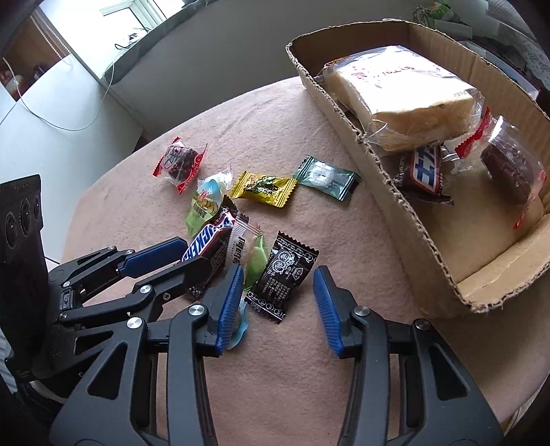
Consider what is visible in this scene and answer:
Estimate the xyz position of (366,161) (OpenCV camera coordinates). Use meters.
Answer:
(0.042, -0.026, 0.090)

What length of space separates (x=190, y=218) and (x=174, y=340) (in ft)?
0.418

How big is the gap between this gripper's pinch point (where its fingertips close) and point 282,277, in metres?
0.009

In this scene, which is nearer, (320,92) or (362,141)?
(362,141)

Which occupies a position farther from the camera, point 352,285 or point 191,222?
point 191,222

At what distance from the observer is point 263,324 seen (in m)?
0.121

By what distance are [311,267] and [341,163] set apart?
0.082 meters

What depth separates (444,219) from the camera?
10.3 cm

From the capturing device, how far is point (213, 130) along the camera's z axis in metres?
0.237

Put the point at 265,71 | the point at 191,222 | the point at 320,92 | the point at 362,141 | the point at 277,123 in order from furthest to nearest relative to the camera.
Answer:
the point at 265,71
the point at 277,123
the point at 191,222
the point at 320,92
the point at 362,141

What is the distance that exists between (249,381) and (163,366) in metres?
0.083

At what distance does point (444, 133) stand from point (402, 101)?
3.4 cm

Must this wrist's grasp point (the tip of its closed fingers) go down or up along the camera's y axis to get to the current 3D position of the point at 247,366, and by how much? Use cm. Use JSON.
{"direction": "down", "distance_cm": 6.0}

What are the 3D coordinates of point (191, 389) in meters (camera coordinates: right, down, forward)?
(-0.023, 0.047, 0.039)

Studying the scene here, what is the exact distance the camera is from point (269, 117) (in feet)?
0.685

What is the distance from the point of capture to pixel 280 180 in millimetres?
162

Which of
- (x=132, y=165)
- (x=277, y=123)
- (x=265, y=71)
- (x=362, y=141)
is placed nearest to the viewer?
(x=362, y=141)

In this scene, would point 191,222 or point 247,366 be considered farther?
point 191,222

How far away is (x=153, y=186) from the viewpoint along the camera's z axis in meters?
0.235

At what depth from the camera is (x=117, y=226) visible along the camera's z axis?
236 millimetres

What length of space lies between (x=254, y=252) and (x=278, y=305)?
0.037 meters

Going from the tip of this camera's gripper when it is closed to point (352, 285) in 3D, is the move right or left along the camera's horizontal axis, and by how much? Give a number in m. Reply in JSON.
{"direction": "right", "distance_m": 0.044}

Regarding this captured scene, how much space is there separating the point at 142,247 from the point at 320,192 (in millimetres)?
191

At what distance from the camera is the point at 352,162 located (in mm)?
150

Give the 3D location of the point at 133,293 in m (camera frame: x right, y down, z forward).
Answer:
(-0.083, 0.044, 0.096)

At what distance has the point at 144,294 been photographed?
0.306 ft

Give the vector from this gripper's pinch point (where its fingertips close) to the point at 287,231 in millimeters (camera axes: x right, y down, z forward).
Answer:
(7, -26, 17)
